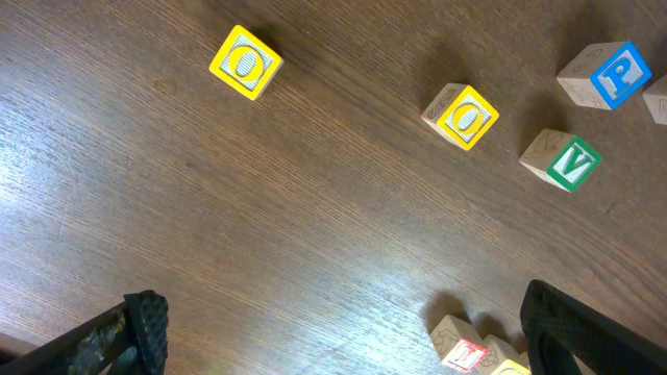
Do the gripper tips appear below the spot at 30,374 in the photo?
no

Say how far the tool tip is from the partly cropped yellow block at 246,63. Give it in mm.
150 millimetres

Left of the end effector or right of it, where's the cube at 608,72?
right

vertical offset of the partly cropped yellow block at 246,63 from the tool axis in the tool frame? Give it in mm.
52 millimetres up

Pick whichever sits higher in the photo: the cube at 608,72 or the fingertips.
the cube at 608,72

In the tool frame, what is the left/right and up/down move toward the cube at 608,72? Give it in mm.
172 millimetres right and 45 millimetres up

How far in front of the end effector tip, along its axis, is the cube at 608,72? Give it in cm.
15.0 centimetres

